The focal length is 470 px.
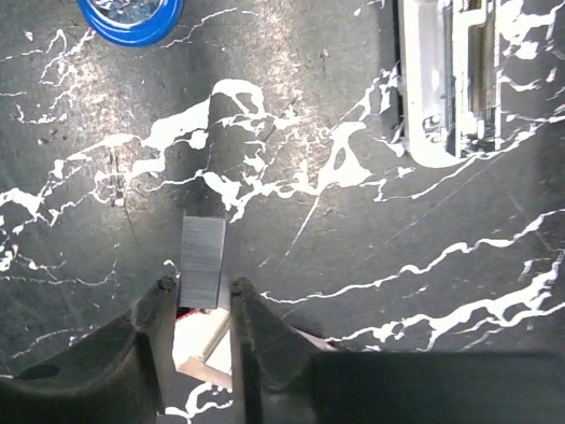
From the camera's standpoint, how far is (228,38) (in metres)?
0.177

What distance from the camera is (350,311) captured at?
0.759ft

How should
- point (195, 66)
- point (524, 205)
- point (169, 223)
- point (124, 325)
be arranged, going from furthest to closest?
point (524, 205) → point (169, 223) → point (195, 66) → point (124, 325)

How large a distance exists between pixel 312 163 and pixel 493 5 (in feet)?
0.268

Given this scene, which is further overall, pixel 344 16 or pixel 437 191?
pixel 437 191

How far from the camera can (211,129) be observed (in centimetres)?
18.8

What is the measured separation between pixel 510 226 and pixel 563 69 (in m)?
0.068

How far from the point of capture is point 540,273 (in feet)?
0.781

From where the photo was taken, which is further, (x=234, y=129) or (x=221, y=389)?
(x=221, y=389)

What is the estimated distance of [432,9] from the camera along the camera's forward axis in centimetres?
17.0

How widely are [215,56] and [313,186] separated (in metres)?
0.067

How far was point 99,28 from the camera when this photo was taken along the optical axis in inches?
6.35

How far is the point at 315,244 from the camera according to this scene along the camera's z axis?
8.45 inches

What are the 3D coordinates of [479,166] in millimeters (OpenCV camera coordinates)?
(83, -19, 212)

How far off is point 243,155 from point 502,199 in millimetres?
117

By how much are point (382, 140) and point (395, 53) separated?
0.112 feet

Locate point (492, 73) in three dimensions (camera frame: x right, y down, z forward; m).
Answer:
(0.069, -0.046, 0.167)

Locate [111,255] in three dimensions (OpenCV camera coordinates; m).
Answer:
(-0.077, 0.020, 0.202)

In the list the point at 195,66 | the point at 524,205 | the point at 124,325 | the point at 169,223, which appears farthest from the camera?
the point at 524,205

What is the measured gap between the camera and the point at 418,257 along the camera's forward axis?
0.225m

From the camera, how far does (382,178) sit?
20.8 centimetres

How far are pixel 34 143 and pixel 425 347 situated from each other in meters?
0.209

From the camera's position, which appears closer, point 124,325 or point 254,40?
point 124,325
